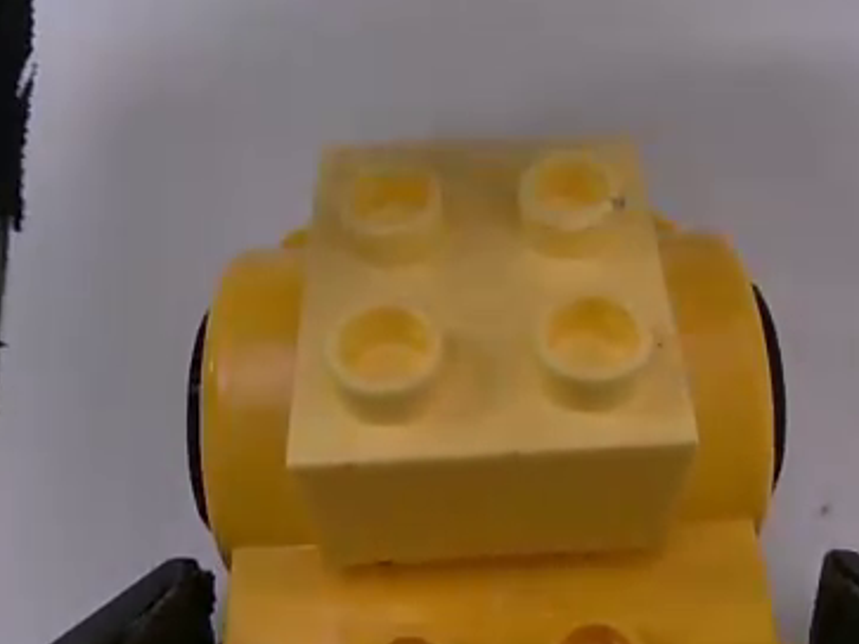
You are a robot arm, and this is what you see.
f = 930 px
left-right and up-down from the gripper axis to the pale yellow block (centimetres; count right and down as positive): (0, -3)
